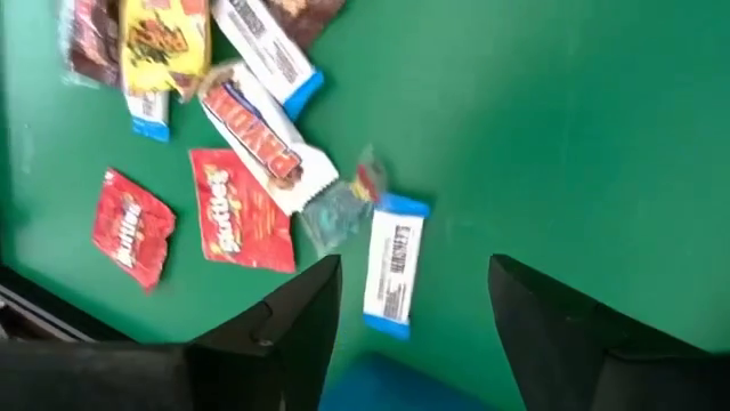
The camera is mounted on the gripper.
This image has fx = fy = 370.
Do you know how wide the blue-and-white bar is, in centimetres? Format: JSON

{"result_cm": 3.2}

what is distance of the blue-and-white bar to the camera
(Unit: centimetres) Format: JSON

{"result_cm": 22.9}

